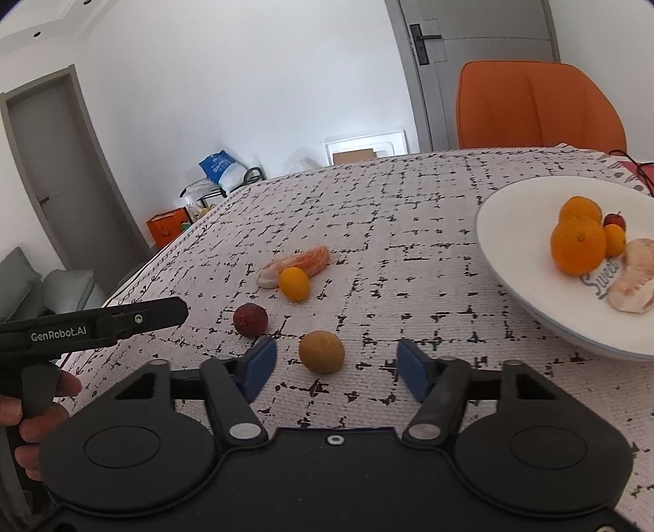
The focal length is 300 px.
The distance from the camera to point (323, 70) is 142.0 centimeters.
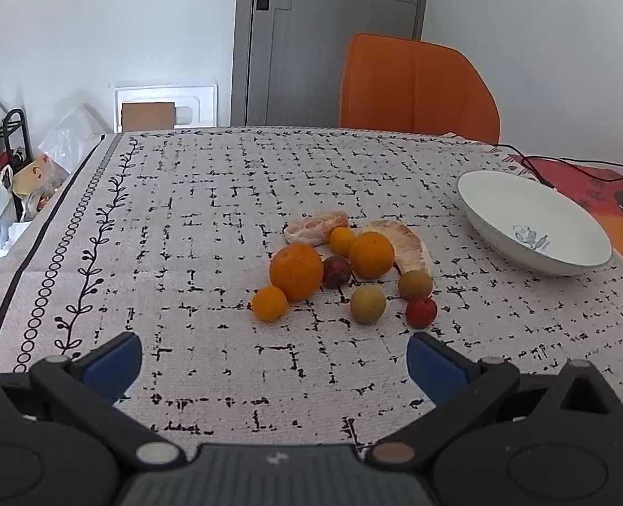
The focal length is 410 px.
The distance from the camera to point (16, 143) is 145.5 centimeters.
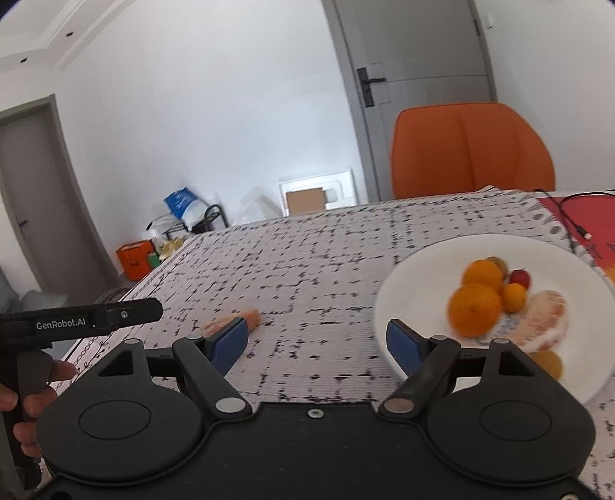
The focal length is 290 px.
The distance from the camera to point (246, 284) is 35.2 centimeters.
